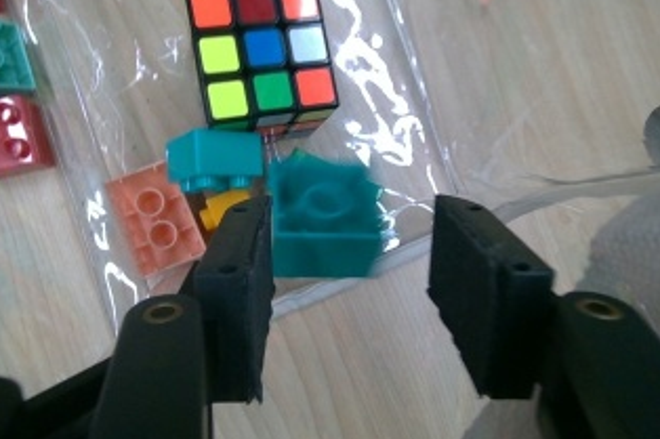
- Is the teal brick located at (211,158) lost if only the right half of the frame is kept?
= yes
- Pushing the salmon brick located at (154,219) rightward: does that bring it nearer the image centre?
= yes
- Would swinging the camera left bring the salmon brick located at (154,219) closer to the middle of the image?
= yes
